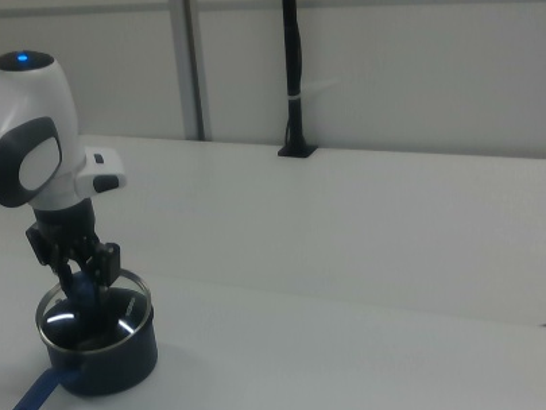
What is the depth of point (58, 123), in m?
0.932
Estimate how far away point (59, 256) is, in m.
1.108
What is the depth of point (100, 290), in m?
1.122
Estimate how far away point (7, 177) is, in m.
0.871
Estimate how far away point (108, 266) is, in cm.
106.6
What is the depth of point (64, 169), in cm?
97.1
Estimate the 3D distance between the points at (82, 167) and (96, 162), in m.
0.023
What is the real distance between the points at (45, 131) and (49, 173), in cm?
4.6
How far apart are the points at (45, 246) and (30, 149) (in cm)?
26.8
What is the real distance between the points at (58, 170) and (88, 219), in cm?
9.5
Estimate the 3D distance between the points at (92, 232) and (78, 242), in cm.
2.2
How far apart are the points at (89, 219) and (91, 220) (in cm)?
0.5
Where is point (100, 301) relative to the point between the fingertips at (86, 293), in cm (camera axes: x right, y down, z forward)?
2.2, 1.2, -2.5
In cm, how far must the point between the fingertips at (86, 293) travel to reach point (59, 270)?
5.0
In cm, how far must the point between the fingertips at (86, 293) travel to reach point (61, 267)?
5.2
